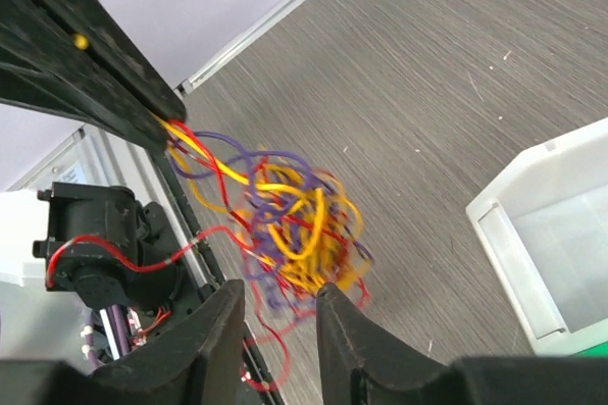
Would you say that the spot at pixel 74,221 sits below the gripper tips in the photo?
No.
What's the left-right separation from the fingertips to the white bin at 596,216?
22.9cm right, roughly.
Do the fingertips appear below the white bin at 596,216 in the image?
Yes.
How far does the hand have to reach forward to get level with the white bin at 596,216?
The white bin at 596,216: 13.2cm.
